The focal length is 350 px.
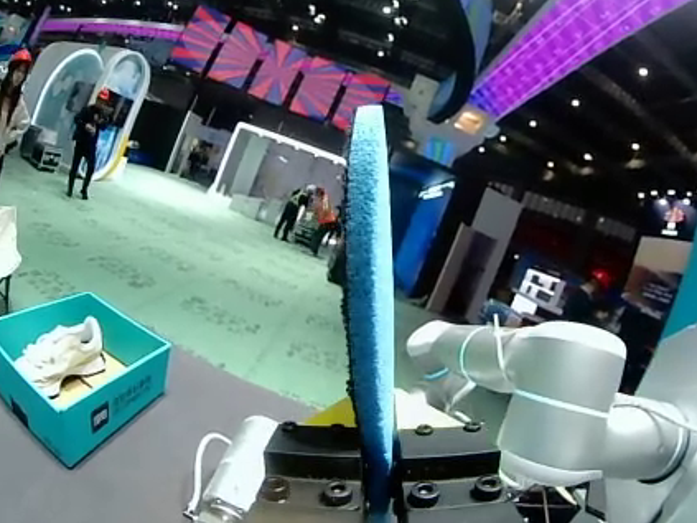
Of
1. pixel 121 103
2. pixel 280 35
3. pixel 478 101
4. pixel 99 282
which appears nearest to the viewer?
pixel 99 282

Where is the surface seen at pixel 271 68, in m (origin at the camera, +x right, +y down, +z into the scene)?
(-1.817, -4.169, 6.687)

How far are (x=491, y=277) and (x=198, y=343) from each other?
16.774ft

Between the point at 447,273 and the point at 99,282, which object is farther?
the point at 447,273

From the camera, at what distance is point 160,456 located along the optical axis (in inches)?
21.51

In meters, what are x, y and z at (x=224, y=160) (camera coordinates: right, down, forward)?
(-2.759, -2.175, 7.129)

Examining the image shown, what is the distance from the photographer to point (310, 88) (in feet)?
22.252

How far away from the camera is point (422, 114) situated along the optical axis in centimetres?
645.5

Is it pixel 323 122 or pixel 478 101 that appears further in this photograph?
pixel 323 122

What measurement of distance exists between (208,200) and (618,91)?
27.128ft

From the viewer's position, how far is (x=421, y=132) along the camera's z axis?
6518mm

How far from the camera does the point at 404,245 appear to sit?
21.416 ft

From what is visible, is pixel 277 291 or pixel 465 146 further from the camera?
pixel 465 146

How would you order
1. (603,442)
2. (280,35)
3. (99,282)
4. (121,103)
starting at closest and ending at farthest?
(603,442), (99,282), (121,103), (280,35)

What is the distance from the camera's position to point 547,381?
0.987ft

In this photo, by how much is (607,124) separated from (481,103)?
246.9 cm

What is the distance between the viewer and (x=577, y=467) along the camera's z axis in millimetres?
264

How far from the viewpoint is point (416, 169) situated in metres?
6.527

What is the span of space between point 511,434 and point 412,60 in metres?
7.194

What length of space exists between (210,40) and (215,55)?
15.36 inches

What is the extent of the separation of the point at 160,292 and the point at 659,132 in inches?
293.10

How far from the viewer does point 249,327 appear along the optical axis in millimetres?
3156

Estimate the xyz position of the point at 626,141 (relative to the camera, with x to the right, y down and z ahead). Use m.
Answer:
(4.997, -2.273, 4.595)
